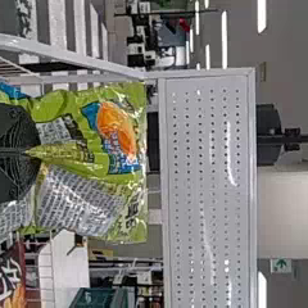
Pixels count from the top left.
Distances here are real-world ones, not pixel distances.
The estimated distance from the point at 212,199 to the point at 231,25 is 5.67 m.
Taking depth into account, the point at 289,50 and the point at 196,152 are 3.15 m apart.
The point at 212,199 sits 0.59 m from the camera.
